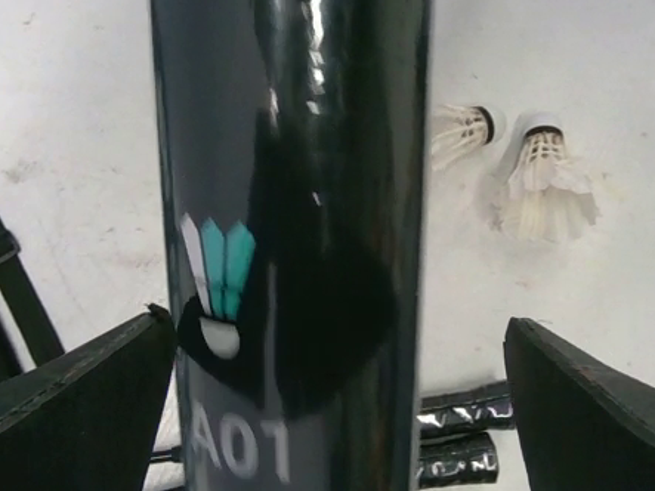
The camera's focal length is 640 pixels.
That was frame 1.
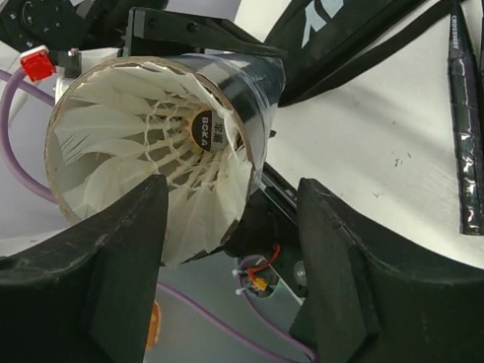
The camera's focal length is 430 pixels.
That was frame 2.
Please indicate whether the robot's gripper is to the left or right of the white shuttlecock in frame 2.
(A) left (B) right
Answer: (B) right
